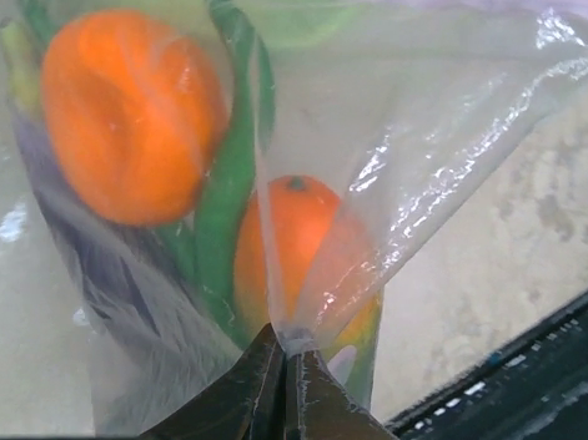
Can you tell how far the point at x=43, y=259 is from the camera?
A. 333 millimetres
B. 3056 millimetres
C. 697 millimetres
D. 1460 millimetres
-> A
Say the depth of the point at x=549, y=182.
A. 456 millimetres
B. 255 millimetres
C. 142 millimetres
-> A
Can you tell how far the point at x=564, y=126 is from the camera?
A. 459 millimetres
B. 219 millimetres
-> A
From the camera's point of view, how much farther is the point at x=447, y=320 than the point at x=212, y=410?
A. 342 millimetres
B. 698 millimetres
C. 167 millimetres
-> A
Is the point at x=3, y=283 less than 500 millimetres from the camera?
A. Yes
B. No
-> A
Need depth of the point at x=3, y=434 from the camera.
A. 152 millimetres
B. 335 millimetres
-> B
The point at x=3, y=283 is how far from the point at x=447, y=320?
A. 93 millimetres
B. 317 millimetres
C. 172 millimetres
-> B
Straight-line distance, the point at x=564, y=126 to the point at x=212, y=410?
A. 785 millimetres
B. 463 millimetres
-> B
